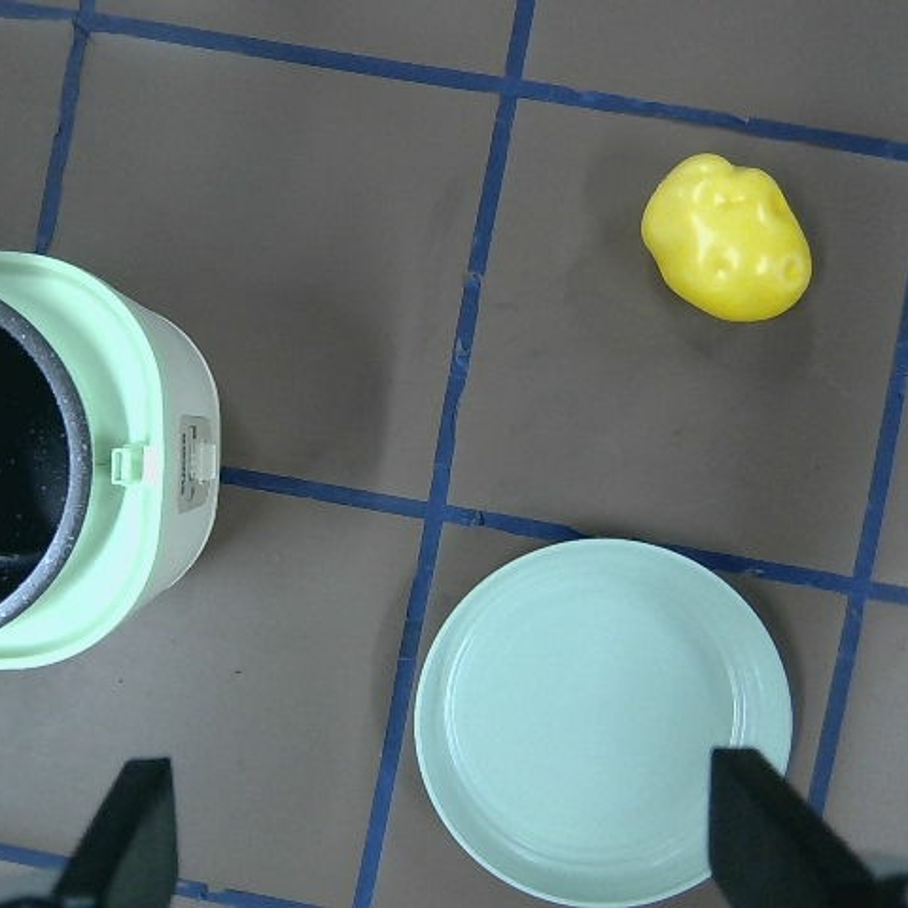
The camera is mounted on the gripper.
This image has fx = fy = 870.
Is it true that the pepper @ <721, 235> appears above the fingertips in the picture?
Yes.
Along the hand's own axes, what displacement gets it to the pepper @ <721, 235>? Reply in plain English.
In the end effector's frame, the offset from the fingertips to the pepper @ <721, 235> is 6.4 in right, 5.6 in up and 11.5 in forward.
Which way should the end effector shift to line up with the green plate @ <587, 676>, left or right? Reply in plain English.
Horizontally, the green plate @ <587, 676> is offset from the gripper to the right.
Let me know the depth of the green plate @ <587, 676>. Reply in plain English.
The image puts the green plate @ <587, 676> at a depth of 19.2 in.
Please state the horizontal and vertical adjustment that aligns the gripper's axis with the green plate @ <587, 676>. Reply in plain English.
The in-plane displacement from the gripper axis to the green plate @ <587, 676> amounts to 4.2 in right and 3.8 in down.
